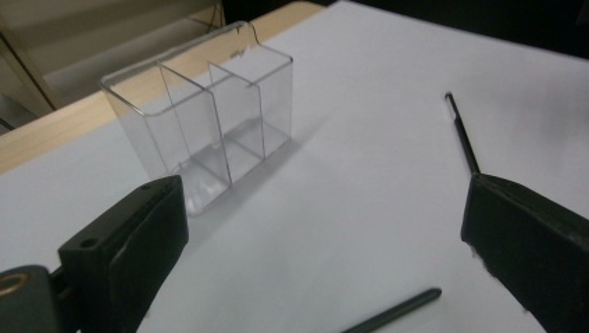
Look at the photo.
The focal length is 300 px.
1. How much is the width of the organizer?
132 millimetres.
